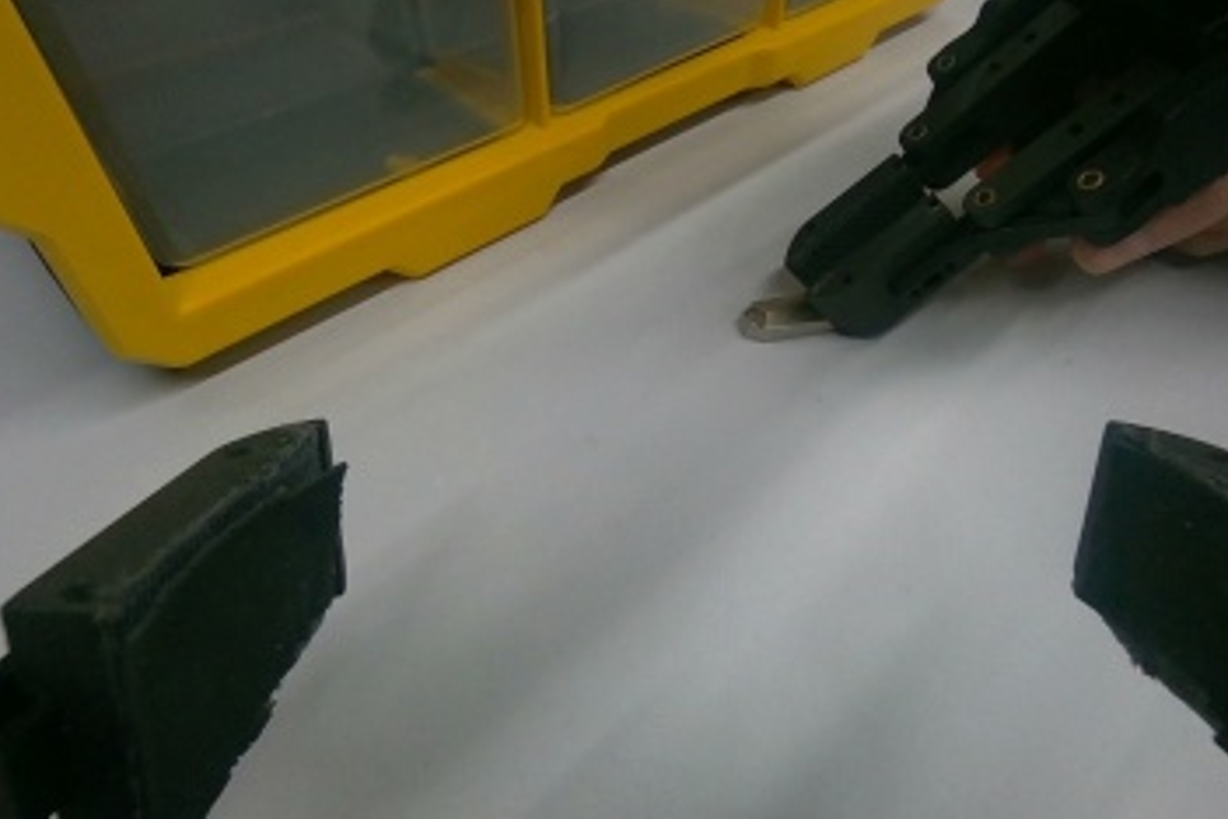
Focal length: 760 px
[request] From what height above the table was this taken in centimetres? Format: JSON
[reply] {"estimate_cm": 14.3}
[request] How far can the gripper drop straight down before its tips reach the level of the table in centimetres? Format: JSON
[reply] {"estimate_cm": 5.6}
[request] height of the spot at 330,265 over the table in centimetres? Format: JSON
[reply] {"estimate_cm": 2.0}
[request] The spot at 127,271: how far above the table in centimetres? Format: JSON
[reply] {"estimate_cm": 4.1}
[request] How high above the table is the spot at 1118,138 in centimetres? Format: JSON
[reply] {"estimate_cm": 6.3}
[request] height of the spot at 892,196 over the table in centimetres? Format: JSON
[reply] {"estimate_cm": 3.2}
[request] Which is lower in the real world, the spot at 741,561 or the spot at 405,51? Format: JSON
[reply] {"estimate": "spot at 741,561"}
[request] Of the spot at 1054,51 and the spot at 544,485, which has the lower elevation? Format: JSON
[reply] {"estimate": "spot at 544,485"}
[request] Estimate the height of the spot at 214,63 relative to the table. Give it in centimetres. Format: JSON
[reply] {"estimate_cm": 7.3}
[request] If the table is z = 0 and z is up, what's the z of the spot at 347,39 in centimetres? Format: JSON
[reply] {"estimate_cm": 6.9}
